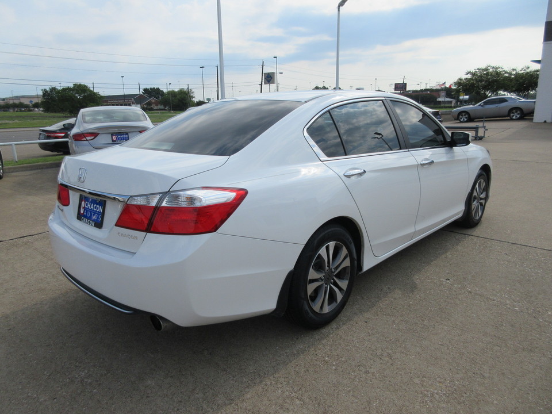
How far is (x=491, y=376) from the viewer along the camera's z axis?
2383 millimetres

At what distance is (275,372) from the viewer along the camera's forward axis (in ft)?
8.08

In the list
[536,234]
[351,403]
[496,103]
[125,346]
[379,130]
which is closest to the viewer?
[351,403]

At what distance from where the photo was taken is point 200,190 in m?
2.17

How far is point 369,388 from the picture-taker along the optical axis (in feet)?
7.54

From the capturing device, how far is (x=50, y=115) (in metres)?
64.3

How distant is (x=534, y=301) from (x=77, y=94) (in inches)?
3162

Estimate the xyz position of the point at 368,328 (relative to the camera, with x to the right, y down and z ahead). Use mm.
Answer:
(644, 839, 2914)

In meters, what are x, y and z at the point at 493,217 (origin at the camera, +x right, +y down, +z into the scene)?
(2.88, 0.14, 5.58)

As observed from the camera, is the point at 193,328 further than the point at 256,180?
Yes

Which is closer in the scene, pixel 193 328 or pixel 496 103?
pixel 193 328

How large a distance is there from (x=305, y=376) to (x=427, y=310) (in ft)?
4.01

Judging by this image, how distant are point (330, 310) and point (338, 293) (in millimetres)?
132

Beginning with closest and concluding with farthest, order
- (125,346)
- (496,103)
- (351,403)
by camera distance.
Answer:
(351,403) < (125,346) < (496,103)

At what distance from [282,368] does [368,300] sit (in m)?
1.10

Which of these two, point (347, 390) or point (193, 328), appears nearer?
point (347, 390)

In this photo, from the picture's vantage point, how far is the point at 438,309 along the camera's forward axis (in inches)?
124

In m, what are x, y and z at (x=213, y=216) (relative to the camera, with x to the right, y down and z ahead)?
(-0.32, 0.05, 2.14)

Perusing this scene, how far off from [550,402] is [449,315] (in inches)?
35.7

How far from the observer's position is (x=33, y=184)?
27.4 feet

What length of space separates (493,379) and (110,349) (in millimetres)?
2314

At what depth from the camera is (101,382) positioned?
2.39 m

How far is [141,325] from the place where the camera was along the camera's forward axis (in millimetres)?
3012
